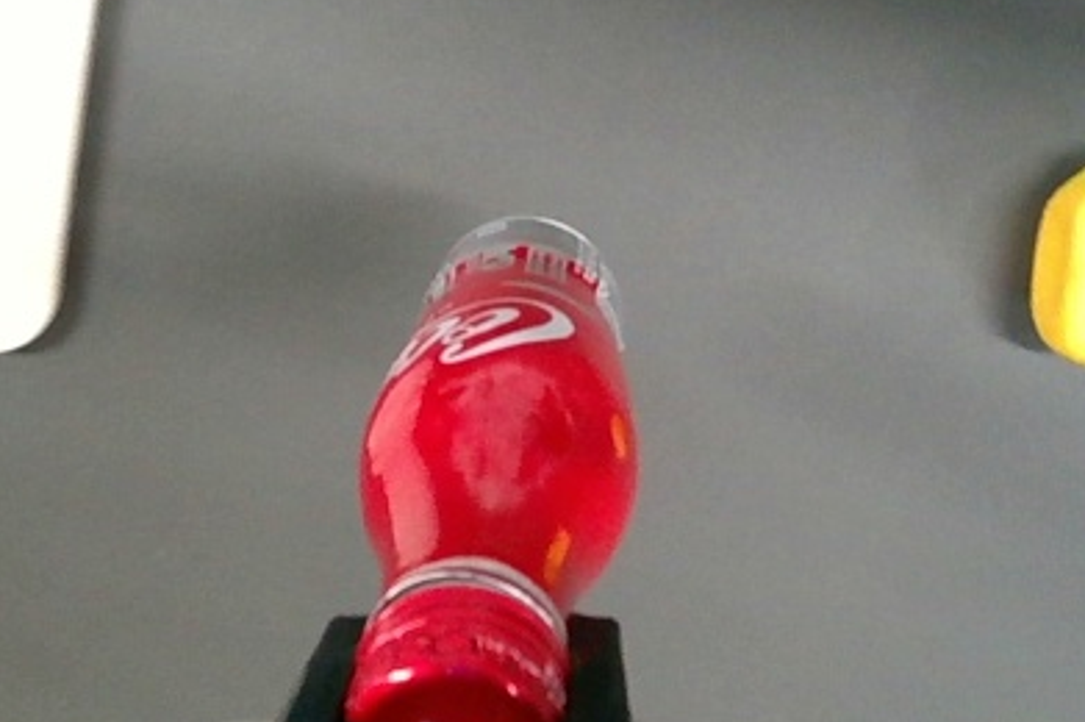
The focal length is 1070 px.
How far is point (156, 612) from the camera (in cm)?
54.0
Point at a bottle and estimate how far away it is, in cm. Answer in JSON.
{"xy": [495, 454], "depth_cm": 16.2}
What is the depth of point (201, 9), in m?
0.457
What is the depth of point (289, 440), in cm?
50.8
